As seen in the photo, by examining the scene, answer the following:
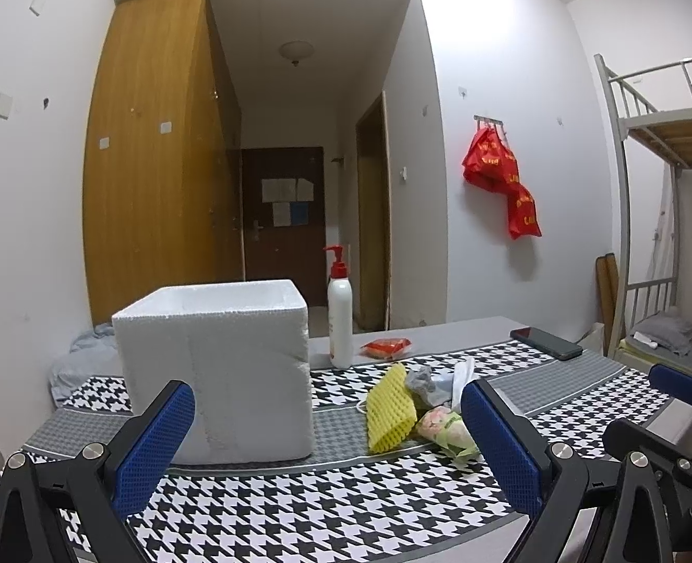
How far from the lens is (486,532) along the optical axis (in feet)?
0.577

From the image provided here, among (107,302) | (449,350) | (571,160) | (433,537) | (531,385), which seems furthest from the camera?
(571,160)

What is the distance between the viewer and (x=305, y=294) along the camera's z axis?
4.074 metres

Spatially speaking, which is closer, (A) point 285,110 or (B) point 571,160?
(B) point 571,160

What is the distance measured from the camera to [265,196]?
381.0 cm

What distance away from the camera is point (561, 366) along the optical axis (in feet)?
1.486

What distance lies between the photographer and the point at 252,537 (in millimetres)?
183

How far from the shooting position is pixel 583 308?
5.981 ft

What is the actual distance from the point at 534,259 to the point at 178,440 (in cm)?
196.0

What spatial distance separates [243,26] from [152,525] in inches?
106.07

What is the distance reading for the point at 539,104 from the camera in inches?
60.79

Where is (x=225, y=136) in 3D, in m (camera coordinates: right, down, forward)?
(-1.032, -1.273, 2.450)

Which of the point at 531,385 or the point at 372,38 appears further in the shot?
the point at 372,38

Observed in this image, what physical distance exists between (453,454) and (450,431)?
0.031m

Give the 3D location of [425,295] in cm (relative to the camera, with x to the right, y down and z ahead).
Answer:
(45.5, 8.2, 181.3)

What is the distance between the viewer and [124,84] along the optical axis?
1145 mm

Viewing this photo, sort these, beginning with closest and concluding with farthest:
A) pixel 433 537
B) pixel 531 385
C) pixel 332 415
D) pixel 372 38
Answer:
pixel 433 537 → pixel 332 415 → pixel 531 385 → pixel 372 38

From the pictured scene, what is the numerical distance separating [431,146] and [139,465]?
1.791 meters

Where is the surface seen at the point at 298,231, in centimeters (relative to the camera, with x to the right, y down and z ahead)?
(-59.2, -62.3, 395.4)

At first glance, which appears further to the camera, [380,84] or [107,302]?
[380,84]

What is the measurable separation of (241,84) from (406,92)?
199.9 centimetres

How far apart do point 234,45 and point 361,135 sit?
1.460 meters

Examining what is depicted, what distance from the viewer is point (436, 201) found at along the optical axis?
160.1 cm
